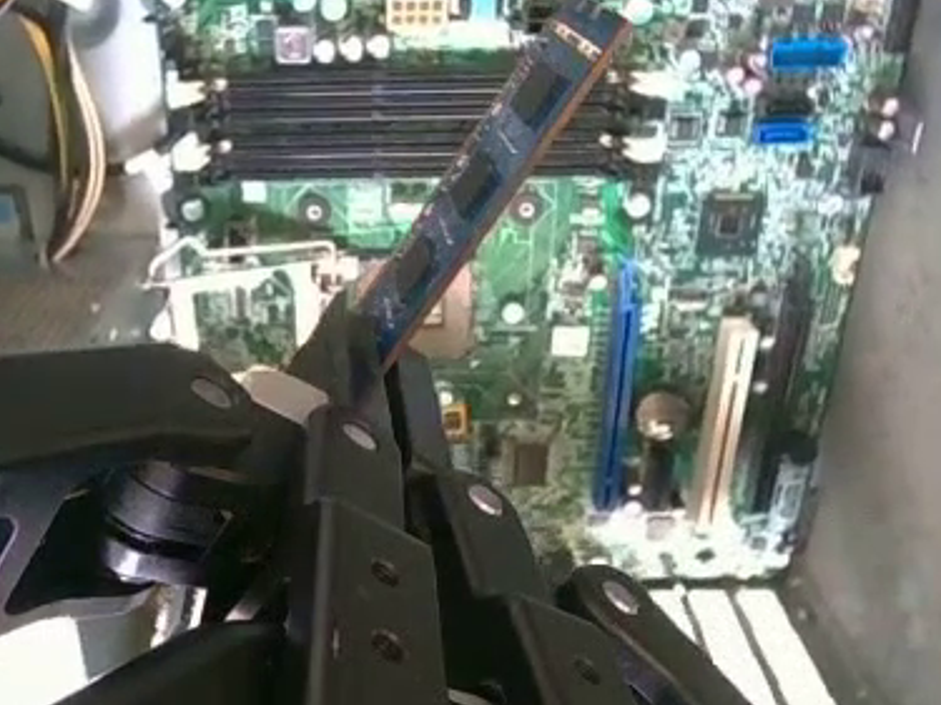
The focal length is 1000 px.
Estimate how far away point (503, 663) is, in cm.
9.3
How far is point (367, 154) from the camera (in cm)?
33.8
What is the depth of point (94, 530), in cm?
10.5
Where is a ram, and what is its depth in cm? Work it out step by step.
Position in the image: (495, 176)
Opposite edges: (372, 324), (601, 6)
Size in pixels = √((601 - 372)² + (324 - 6)²) = 392 px
Actual size ≈ 5.6 cm
Depth = focal length · actual size / size in pixels = 1000 · 5.6 / 392 = 14.3 cm
